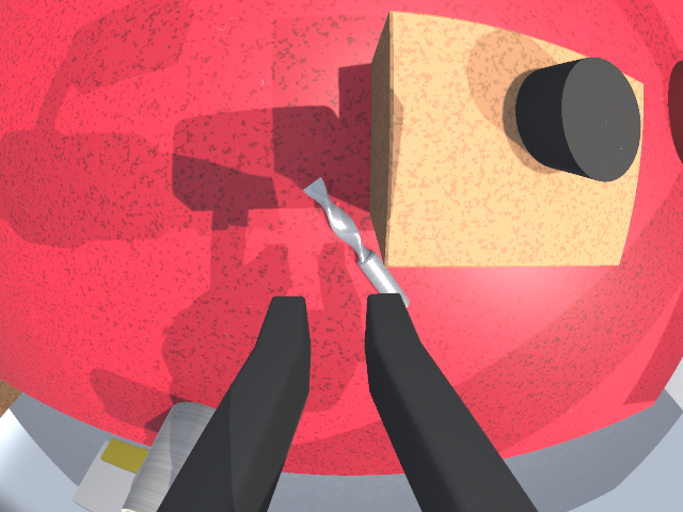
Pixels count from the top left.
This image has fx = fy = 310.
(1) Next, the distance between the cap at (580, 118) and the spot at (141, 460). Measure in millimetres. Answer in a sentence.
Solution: From the cap at (580, 118) to the spot at (141, 460) it is 2629 mm.
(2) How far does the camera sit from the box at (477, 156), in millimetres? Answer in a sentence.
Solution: The camera sees the box at (477, 156) at a depth of 75 mm.
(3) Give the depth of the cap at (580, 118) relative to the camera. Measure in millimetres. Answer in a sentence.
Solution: The camera sees the cap at (580, 118) at a depth of 49 mm.
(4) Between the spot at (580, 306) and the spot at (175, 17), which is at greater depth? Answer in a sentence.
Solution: In this photo, of the spot at (580, 306) and the spot at (175, 17), the more distant one is the spot at (580, 306).
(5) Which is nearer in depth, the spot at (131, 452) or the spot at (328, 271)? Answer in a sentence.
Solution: Comparing the spot at (131, 452) with the spot at (328, 271), the nearer to the camera is the spot at (328, 271).
